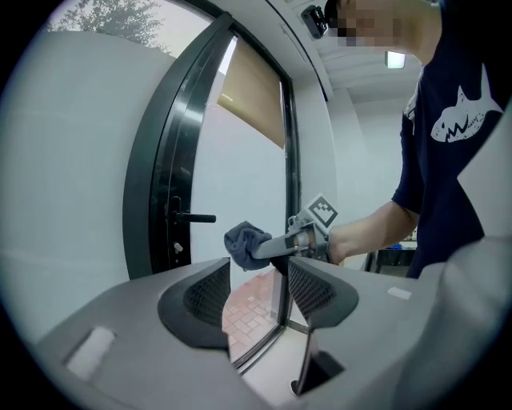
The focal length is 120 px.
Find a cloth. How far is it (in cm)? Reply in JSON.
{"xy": [244, 241], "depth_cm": 20.6}
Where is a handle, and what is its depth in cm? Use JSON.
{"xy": [192, 216], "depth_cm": 31.3}
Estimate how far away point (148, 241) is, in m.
0.23
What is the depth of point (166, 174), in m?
0.28
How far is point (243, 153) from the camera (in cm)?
55.1
